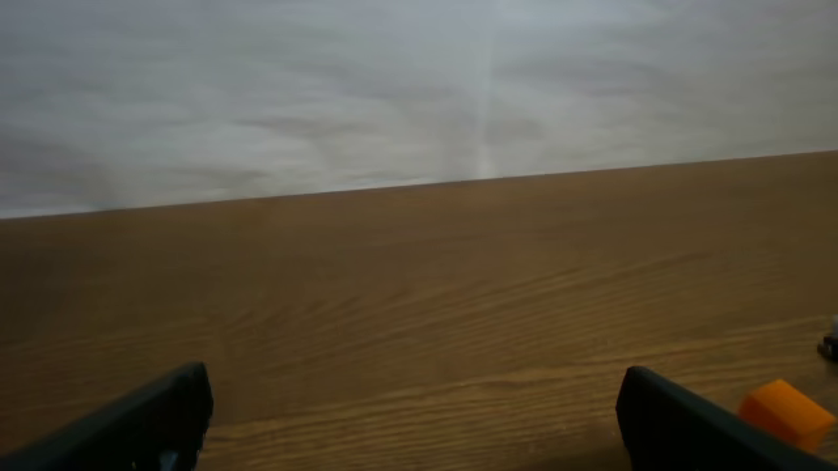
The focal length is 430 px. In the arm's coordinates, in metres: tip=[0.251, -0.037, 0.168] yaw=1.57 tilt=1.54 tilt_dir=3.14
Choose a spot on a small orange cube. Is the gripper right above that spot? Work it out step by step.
Small orange cube: pixel (778, 410)
Where the gripper would land: below the image
Gap right in the image ≈ 0.189 m
Gap up in the image ≈ 0.095 m
Image right, in the arm's axes = (cos(yaw), sin(yaw)) = (cos(1.57), sin(1.57)) = (0.001, 1.000)
Image up, in the arm's axes = (-sin(yaw), cos(yaw)) = (-1.000, 0.001)
Move = gap right × image right + gap up × image up = 0.189 × (0.001, 1.000) + 0.095 × (-1.000, 0.001) = (-0.095, 0.189) m
Target = tip + move = (0.251, -0.037) + (-0.095, 0.189) = (0.156, 0.152) m
Distance to move = √((-0.095)² + 0.189²) = 0.212 m
Lined up (within 0.02 m)? 0.212 ≥ 0.02, so no
